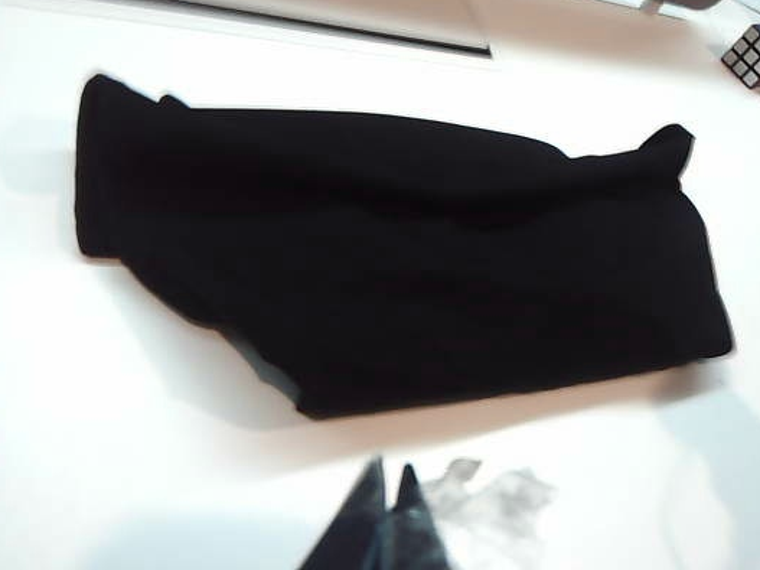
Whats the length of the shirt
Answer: It's about 426 mm long.
